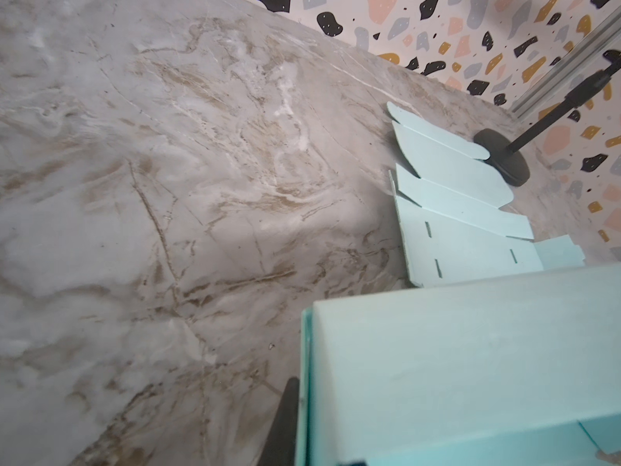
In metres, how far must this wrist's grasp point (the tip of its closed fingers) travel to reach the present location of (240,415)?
0.075

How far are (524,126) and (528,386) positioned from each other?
2.850ft

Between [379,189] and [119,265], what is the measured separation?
0.794 feet

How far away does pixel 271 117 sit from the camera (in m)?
0.274

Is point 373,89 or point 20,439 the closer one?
point 20,439

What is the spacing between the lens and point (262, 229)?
206 mm

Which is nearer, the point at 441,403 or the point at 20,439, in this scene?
the point at 441,403

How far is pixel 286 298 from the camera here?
7.35 inches

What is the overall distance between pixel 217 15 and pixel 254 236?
0.924ft

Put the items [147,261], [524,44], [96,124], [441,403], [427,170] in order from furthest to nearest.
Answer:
[524,44] → [427,170] → [96,124] → [147,261] → [441,403]

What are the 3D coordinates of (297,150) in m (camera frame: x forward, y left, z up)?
(0.267, 0.014, 0.077)

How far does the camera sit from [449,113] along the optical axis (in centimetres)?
48.6

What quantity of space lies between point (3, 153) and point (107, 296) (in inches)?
4.14

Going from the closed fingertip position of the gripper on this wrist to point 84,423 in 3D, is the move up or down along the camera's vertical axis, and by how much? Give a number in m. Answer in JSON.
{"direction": "down", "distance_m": 0.027}

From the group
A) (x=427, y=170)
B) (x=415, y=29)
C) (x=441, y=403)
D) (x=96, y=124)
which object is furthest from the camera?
(x=415, y=29)

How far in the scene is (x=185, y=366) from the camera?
14.3 cm

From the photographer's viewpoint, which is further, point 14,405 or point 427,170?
point 427,170

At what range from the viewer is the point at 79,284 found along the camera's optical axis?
142 mm

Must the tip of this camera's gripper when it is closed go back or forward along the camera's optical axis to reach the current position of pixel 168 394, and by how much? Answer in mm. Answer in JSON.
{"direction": "forward", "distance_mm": 42}

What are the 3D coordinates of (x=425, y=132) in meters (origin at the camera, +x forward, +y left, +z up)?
(0.400, -0.173, 0.140)

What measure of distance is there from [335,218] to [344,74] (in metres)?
0.249

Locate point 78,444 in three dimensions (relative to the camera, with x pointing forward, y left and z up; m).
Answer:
(0.113, 0.104, -0.089)

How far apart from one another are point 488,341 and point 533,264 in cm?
36.9

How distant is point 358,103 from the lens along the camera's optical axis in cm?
36.3

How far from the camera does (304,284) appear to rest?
197 millimetres

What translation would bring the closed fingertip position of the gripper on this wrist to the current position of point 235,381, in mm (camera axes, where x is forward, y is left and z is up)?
(57, 43, -26)

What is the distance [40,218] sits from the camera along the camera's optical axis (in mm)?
149
